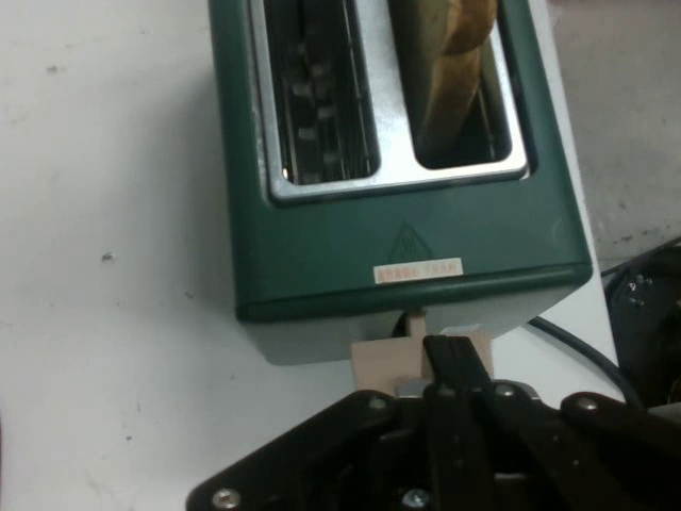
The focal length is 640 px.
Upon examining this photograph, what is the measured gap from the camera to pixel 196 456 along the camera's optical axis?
0.367 m

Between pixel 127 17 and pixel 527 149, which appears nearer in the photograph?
pixel 527 149

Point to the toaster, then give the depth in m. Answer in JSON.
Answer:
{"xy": [404, 234], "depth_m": 0.239}

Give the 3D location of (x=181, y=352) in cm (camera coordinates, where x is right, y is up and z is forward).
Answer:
(-9.5, -5.8, 38.2)

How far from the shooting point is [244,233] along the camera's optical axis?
0.236m

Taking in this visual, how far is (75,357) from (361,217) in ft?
0.748

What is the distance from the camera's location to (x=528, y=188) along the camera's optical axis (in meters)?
0.245

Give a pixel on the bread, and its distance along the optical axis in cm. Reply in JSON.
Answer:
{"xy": [452, 64], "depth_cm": 24.6}

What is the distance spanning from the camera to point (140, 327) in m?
0.386

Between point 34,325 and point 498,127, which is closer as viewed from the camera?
point 498,127

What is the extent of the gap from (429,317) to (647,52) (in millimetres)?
1078

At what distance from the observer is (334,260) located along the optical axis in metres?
0.235

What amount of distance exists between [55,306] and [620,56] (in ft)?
3.472

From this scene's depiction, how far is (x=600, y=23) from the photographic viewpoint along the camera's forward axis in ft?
3.749

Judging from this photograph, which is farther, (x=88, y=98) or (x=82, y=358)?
(x=88, y=98)

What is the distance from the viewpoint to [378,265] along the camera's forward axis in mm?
235

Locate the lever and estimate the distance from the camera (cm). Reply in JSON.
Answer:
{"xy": [378, 366], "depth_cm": 23.9}

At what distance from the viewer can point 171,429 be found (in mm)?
371

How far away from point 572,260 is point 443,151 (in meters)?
0.080

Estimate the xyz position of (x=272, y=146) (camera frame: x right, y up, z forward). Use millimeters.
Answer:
(-26, 41, 244)
